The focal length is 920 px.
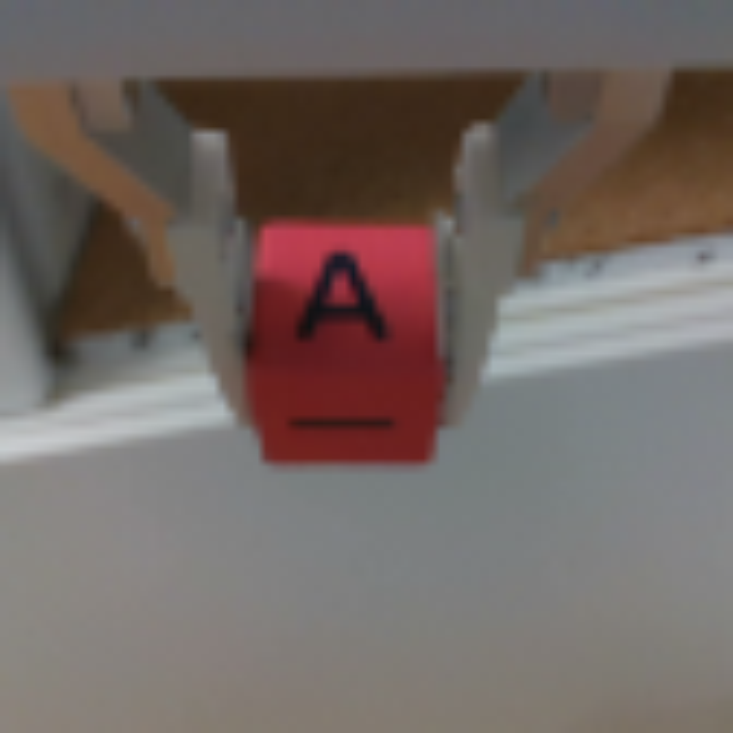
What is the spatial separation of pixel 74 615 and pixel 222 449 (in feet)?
0.283

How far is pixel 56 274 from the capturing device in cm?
31.1

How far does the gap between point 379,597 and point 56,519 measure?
0.117 meters

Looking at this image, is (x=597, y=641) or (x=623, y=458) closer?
(x=623, y=458)

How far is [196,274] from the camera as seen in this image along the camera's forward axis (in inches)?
6.09

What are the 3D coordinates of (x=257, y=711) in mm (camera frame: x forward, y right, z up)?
(364, -46, -136)

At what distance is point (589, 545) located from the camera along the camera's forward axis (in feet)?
1.101

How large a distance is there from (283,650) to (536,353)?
0.149m

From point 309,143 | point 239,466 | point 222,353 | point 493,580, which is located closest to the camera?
point 222,353

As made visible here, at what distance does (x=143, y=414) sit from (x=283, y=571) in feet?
0.252

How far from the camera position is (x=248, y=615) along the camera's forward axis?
1.087ft

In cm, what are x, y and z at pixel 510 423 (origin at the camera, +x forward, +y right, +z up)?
(29.7, 4.4, -1.8)

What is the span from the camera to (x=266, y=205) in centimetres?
39.1

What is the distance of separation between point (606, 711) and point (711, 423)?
162mm

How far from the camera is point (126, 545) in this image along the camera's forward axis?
0.993 feet

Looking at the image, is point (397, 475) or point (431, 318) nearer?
point (431, 318)

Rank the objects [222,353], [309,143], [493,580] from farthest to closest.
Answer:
[309,143], [493,580], [222,353]

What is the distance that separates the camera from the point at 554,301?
1.039ft

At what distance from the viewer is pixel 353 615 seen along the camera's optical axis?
13.38 inches

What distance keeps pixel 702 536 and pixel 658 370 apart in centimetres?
8.2

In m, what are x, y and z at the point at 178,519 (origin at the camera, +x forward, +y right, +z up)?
(0.300, -0.064, -0.049)

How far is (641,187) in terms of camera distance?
0.361 metres

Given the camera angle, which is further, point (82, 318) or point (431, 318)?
point (82, 318)
